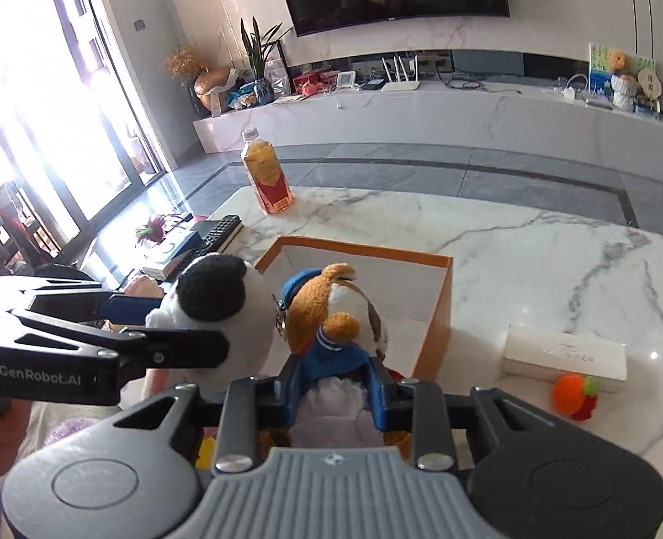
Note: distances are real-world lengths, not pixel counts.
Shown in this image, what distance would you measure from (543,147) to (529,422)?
1.74 meters

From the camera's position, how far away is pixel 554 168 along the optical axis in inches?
51.08

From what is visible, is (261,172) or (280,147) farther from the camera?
(280,147)

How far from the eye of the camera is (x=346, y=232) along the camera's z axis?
0.59 metres

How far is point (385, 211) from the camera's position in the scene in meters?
0.61

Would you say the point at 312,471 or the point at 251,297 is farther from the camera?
the point at 251,297

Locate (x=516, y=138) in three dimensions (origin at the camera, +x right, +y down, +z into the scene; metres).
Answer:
(0.895, -0.647, 1.408)

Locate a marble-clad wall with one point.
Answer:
[570, 2]

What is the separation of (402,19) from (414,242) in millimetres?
1579

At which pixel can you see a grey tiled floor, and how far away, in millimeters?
(433, 167), 1502 millimeters

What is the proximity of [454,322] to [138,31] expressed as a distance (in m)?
2.91

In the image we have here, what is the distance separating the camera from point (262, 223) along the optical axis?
0.68 meters

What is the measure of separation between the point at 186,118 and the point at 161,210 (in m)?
0.98

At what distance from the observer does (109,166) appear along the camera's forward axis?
7.249 ft

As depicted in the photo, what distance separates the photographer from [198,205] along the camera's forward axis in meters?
1.86

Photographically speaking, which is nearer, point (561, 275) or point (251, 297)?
point (251, 297)

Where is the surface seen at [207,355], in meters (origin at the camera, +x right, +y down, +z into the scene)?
(-0.051, 0.035, 0.132)

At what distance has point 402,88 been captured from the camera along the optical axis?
5.084ft

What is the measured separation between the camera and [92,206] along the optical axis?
2167 millimetres
